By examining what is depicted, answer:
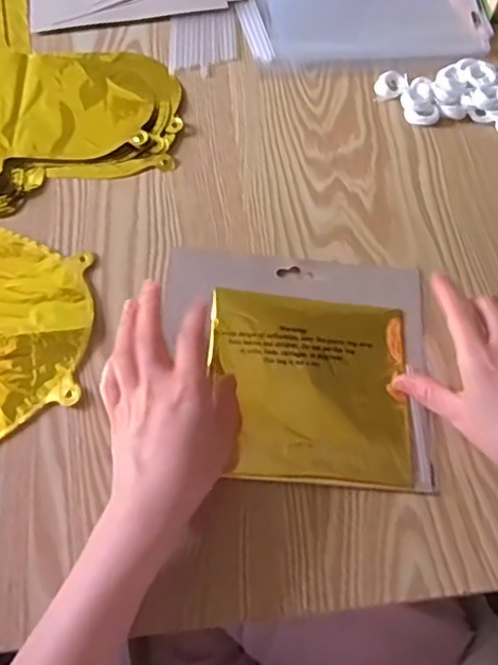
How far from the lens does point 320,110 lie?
0.549 m

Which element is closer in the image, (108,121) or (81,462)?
(81,462)

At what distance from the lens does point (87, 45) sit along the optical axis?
0.582 m

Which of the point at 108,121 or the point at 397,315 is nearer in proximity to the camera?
the point at 397,315

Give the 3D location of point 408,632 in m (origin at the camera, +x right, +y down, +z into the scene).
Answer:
(0.120, 0.220, 0.508)

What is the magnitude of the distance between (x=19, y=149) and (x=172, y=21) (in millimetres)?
199

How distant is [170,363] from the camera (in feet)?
1.347

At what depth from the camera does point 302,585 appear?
16.34 inches

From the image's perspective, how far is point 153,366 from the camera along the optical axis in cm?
41.0

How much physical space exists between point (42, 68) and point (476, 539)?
526mm

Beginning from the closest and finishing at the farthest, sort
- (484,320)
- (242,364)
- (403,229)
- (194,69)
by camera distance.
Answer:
(484,320), (242,364), (403,229), (194,69)

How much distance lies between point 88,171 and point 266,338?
0.217 meters

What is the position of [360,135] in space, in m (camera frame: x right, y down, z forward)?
(0.099, -0.175, 0.538)

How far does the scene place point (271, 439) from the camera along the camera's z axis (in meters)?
0.442

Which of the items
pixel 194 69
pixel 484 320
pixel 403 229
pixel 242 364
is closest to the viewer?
pixel 484 320

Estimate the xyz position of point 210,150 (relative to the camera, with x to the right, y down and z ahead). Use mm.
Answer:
(-33, -160, 535)

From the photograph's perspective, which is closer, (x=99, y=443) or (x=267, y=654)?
(x=99, y=443)

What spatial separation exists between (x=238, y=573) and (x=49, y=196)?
0.324 m

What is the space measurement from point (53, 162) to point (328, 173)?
236mm

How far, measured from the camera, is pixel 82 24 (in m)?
0.589

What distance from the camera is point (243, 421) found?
17.64 inches

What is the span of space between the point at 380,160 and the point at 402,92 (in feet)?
0.230

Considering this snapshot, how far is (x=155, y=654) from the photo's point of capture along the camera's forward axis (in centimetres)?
55.5
